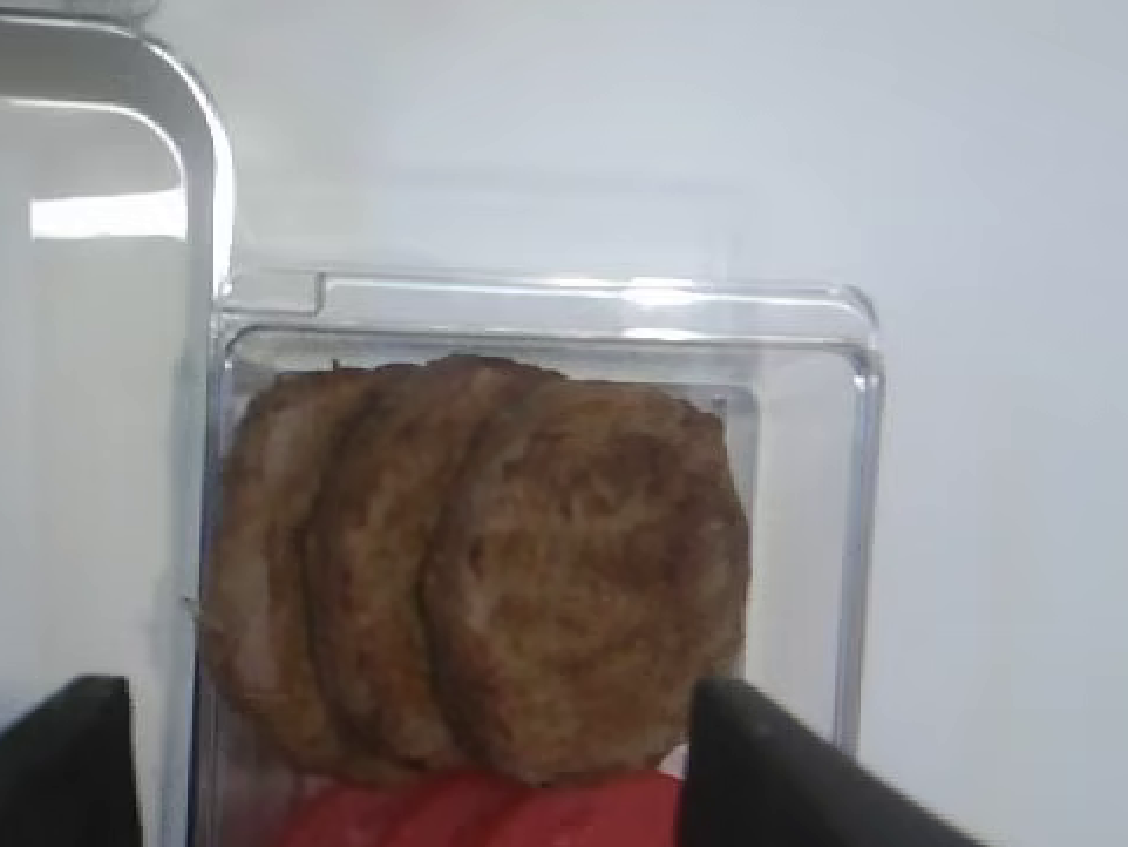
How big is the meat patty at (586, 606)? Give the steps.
Physical span ≈ 7.9 cm
Edge pixels: (586, 383), (586, 773)
Span in the image = 773 - 383 = 390 px
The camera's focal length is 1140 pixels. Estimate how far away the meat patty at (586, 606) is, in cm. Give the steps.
Depth = focal length × physical span / span in the image = 1140 × 7.9 / 390 = 23.1 cm
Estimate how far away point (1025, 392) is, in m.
0.284
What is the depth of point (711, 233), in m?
0.275
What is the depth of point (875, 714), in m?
0.288
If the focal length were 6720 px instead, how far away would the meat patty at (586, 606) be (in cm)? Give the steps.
Depth = focal length × physical span / span in the image = 6720 × 7.9 / 390 = 136.1 cm
